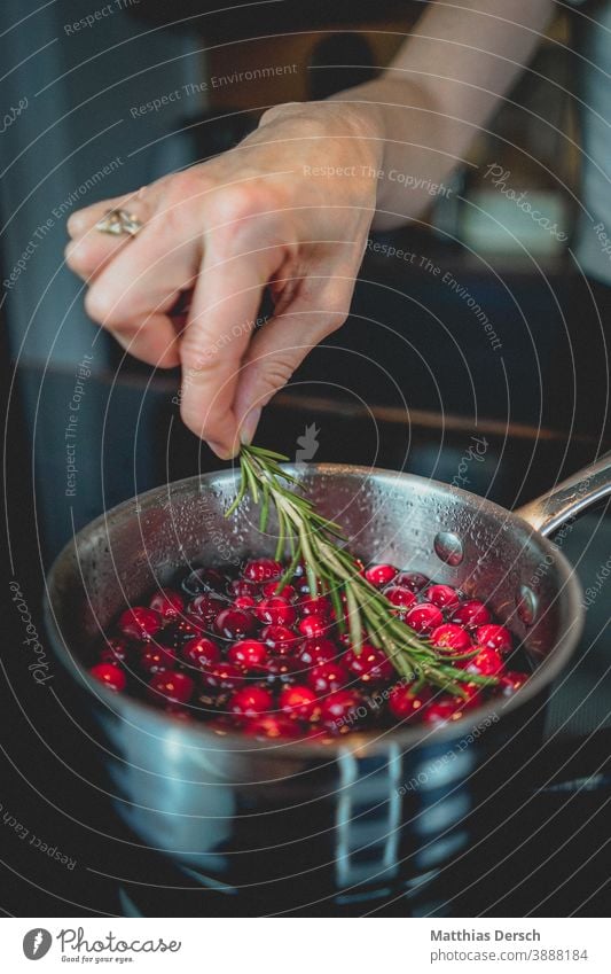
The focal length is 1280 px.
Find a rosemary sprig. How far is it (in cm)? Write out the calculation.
Pixel: (338, 574)
Edges: (240, 452), (460, 695)
Apparent size = sqrt((460 - 240)**2 + (695 - 452)**2) = 328 px
Physical size ~ 11.5 cm
Distance from the camera = focal length * physical size / apparent size = 1280 * 11.5 / 328 = 44.9 cm
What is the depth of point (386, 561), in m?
0.484
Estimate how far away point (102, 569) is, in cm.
43.1
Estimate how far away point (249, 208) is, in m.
0.398
